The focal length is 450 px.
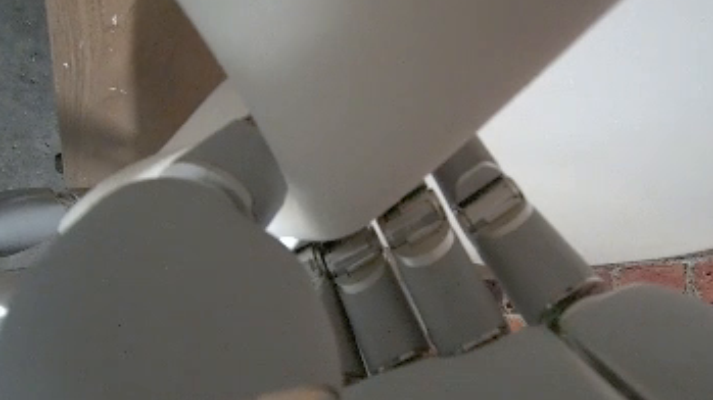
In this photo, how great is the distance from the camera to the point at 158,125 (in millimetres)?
390

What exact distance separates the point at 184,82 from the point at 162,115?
0.06 m

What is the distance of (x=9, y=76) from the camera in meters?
0.76

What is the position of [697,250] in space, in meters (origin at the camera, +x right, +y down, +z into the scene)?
(0.442, 0.063, 0.610)

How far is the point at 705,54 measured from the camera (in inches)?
9.72

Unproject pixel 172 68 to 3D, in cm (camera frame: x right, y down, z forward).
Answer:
(-12.5, -8.0, 31.0)

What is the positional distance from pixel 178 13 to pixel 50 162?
2.167 ft

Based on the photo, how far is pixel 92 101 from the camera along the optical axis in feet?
1.19

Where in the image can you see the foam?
(654, 54)

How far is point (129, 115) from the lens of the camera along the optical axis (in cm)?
38.1

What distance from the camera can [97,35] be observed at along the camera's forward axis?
0.932 feet

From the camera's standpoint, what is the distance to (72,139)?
1.427 ft

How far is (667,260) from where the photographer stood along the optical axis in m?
0.64
